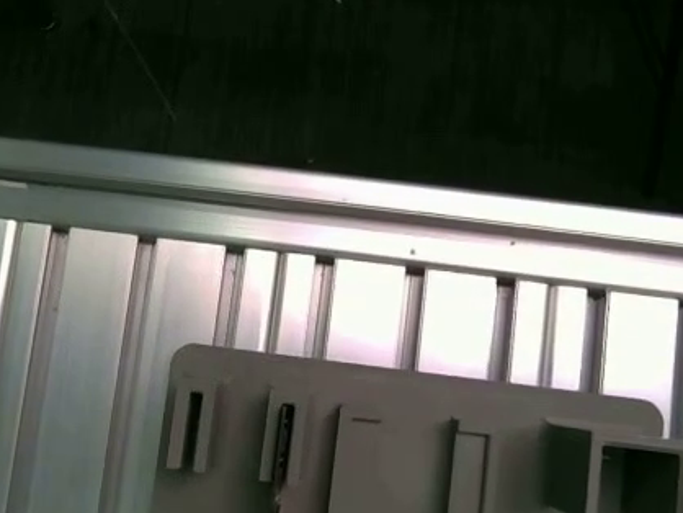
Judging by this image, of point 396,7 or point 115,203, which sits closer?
point 115,203

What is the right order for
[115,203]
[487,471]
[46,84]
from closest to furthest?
[487,471], [115,203], [46,84]

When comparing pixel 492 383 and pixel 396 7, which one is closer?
pixel 492 383

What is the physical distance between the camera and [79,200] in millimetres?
279

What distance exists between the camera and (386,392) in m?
0.269

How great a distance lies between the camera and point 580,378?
0.284 metres

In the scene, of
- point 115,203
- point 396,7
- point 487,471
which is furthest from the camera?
point 396,7

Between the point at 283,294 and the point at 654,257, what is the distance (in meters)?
0.164

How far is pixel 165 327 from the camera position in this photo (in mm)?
273

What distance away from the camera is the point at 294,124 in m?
1.086

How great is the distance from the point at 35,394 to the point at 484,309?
7.78 inches

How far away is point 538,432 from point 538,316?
0.050m

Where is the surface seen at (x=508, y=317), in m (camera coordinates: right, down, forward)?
(0.073, 0.027, 0.288)

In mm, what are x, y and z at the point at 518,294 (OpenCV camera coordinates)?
(77, 17, 287)

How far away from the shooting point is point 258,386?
266mm

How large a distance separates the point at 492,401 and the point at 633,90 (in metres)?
1.024

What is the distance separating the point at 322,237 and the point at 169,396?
9.5 centimetres

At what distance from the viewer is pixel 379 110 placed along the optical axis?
110.2 cm

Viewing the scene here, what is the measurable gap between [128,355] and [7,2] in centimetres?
106.2

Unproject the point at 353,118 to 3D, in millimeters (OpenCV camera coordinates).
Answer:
(18, -226, 1096)

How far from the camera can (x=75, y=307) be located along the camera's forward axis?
0.271m

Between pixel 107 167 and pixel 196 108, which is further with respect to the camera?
pixel 196 108

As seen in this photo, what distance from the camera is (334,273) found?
0.284 meters
